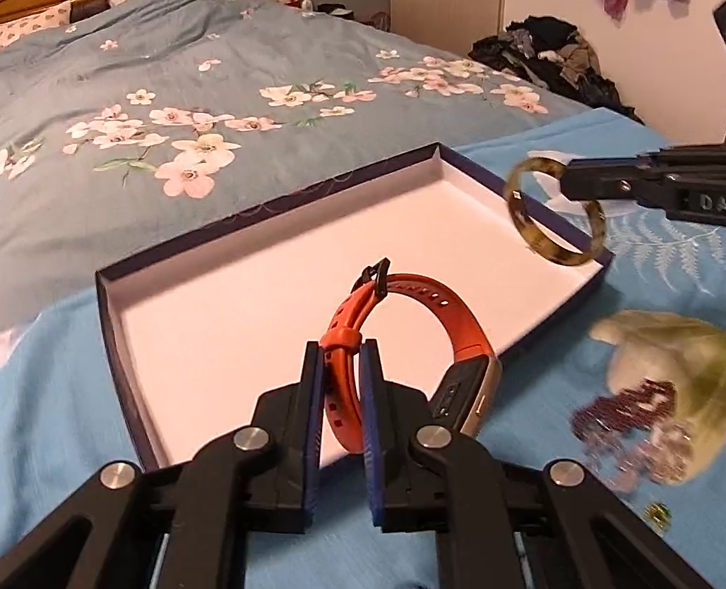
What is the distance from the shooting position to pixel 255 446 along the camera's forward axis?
0.075 m

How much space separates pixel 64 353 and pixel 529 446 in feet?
0.931

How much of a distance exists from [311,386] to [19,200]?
57.0cm

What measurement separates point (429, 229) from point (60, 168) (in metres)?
0.501

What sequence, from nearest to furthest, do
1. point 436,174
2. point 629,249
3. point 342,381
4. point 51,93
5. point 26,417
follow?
point 342,381, point 26,417, point 629,249, point 436,174, point 51,93

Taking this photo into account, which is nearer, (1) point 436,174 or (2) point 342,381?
(2) point 342,381

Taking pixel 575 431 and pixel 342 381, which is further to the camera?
pixel 575 431

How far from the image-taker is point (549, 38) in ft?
4.523

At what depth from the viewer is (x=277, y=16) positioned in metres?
1.304

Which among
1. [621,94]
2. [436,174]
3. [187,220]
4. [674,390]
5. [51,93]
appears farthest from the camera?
[621,94]

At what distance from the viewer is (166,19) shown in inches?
51.13

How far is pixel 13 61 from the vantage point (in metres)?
1.099

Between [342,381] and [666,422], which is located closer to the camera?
[342,381]

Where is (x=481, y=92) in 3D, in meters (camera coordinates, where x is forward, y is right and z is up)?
(0.763, 0.237, 0.389)

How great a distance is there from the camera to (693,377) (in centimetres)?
22.1

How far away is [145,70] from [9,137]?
0.424 meters

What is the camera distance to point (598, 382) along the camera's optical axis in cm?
22.8

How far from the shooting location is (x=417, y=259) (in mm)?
304

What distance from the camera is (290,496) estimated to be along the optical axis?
0.068 meters

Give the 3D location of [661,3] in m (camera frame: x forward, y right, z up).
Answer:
(1.015, 1.106, 0.989)

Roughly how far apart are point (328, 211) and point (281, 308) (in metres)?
0.097

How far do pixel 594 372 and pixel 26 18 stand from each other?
219.2 centimetres

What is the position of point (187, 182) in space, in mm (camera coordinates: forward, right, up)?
(474, -208, 130)
